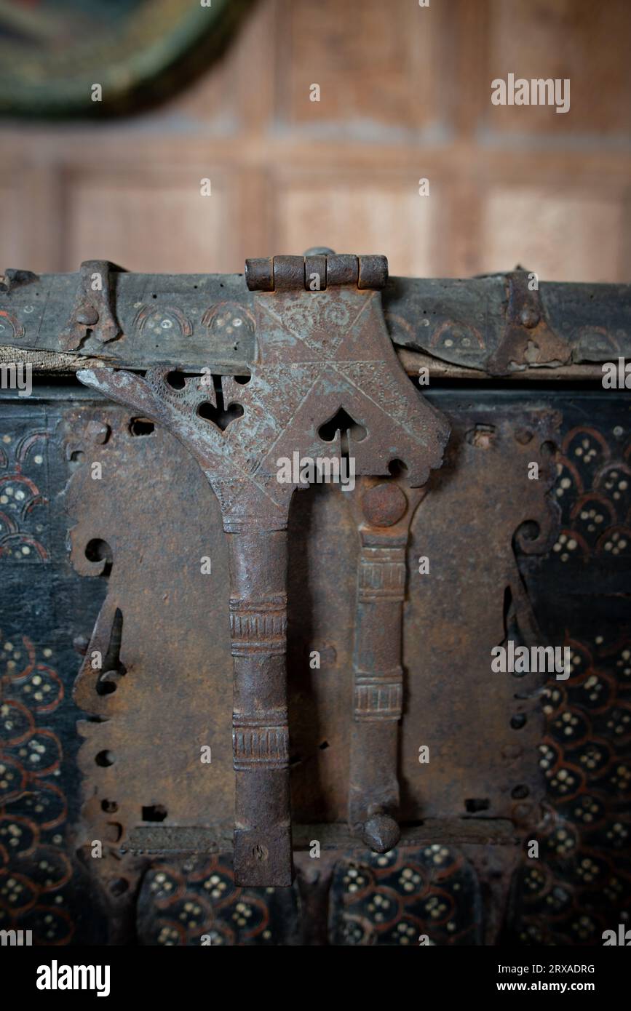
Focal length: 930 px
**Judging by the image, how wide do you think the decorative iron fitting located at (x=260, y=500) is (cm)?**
I'd say 12.6 centimetres.

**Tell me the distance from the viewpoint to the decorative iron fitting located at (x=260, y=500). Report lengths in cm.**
The decorative iron fitting located at (x=260, y=500) sits about 33.0 centimetres away.

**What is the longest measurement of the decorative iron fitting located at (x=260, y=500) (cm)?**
That's around 22.5 centimetres.

